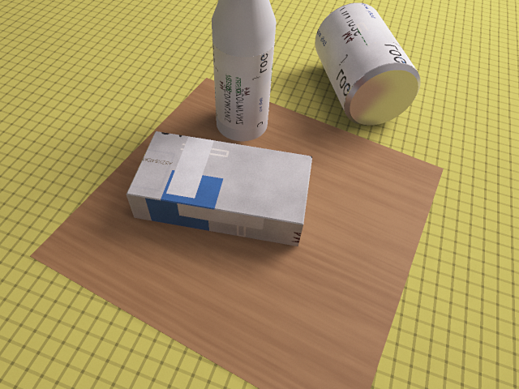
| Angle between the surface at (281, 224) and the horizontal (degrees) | 88° |
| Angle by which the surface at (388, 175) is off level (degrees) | 0° |
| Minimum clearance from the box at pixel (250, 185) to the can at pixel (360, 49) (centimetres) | 7.6 cm |
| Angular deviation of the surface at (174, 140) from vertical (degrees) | 90° |
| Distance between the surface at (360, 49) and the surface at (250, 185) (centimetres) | 17.1 cm |
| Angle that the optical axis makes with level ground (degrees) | 53° |
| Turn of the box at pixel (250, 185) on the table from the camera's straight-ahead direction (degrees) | 84° |
